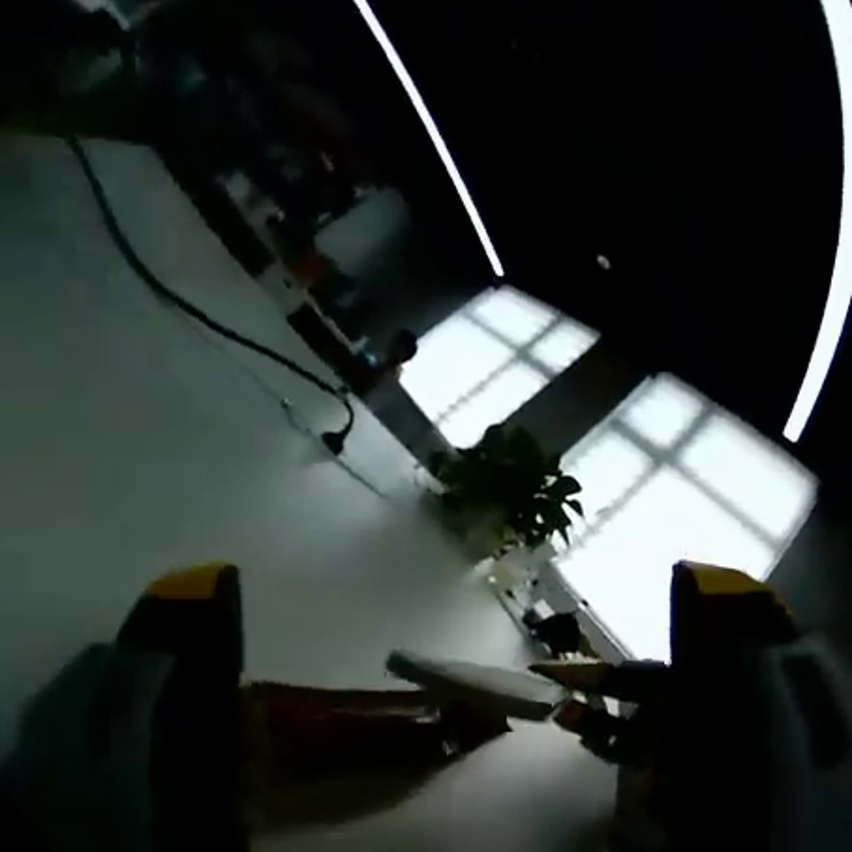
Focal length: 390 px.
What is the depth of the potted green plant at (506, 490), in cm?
108.0
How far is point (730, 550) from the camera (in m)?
1.943
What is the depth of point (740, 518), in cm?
203.4
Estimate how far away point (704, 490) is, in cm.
227.8
